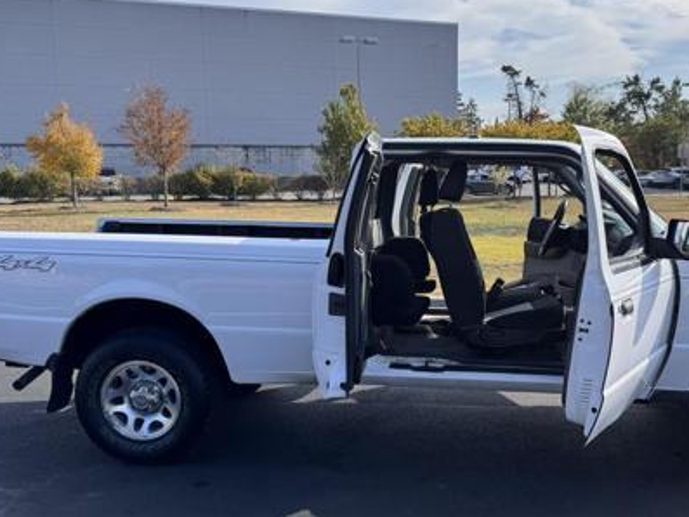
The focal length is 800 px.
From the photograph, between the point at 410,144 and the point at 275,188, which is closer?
the point at 410,144

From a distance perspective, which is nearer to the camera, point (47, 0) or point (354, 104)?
point (354, 104)

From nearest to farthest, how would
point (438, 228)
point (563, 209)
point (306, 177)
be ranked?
1. point (438, 228)
2. point (563, 209)
3. point (306, 177)

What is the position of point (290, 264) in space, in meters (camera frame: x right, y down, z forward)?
(-0.30, 0.03, 4.60)

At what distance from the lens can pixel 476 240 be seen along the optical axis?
660 inches

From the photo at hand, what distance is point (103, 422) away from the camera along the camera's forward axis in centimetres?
486

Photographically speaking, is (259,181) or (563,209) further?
(259,181)

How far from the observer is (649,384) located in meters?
4.22

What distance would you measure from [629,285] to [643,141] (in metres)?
71.7

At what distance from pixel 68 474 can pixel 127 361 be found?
0.74 m

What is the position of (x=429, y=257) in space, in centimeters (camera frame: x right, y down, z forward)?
(55, -1, 517)

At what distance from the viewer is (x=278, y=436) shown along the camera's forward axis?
5.37 m

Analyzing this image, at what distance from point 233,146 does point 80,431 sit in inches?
2620

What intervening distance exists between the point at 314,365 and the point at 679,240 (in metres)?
2.05

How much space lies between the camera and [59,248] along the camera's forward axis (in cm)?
488

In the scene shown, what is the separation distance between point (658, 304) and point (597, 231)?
2.35 ft

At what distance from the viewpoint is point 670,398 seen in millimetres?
4340

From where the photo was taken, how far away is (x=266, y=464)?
16.0 ft

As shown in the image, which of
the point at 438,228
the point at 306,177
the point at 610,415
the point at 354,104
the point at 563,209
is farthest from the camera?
the point at 306,177

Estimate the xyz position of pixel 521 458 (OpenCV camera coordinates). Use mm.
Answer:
(1083, 1229, 4822)

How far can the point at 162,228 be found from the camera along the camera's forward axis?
5.96 m

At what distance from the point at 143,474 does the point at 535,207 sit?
3.42 m

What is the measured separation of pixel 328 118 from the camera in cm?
3568
